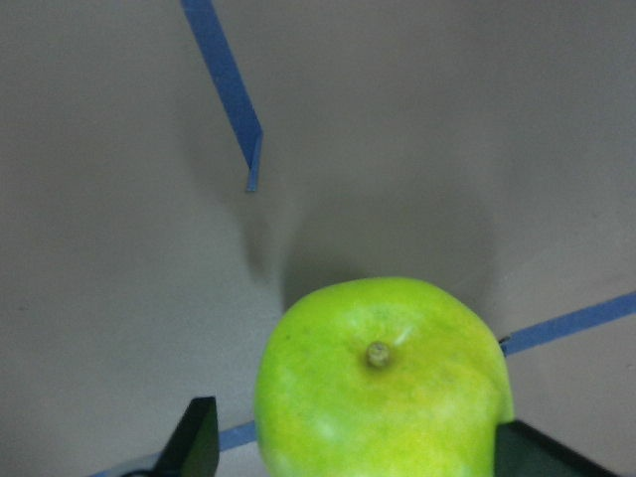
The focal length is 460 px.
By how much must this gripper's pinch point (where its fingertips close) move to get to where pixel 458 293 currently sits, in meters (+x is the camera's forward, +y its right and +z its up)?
(0.027, 0.044, 0.035)

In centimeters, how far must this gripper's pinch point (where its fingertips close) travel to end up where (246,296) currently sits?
6.0

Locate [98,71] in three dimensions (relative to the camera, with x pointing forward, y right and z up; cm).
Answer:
(16.3, -7.8, 5.9)

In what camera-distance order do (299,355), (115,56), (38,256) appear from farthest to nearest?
(38,256), (115,56), (299,355)

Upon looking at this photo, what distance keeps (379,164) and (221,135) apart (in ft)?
0.20

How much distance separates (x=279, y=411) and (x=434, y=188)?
0.320 ft

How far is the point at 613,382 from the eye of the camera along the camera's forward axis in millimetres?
199

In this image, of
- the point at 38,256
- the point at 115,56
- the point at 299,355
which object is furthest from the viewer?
the point at 38,256

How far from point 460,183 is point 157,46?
0.12m

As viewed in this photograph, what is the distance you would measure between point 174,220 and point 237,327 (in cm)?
5.1

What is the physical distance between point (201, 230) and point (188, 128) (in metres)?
0.04

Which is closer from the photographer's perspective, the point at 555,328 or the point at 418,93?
the point at 418,93

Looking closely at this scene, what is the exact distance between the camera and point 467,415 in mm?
130

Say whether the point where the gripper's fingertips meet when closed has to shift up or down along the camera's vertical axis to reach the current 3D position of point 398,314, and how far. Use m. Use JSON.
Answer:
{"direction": "up", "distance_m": 0.034}

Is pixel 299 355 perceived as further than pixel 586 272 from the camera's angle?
No

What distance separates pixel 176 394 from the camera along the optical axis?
20.0cm

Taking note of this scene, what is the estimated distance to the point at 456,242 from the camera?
18.1 centimetres

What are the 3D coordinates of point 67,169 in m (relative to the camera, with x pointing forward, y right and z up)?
(0.173, -0.095, 0.026)

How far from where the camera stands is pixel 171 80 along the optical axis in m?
0.16

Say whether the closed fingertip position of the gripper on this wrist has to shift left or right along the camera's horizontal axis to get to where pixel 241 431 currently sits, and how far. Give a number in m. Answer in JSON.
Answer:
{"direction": "left", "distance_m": 0.047}

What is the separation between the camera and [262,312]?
18.9 centimetres

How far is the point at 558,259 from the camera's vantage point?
18.3 centimetres

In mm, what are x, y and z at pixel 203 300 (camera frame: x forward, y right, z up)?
(188, -48, -25)

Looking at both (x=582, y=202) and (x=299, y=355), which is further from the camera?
(x=582, y=202)

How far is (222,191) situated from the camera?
0.17 meters

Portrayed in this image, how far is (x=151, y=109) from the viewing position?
0.548 feet

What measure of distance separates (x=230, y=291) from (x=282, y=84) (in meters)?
0.08
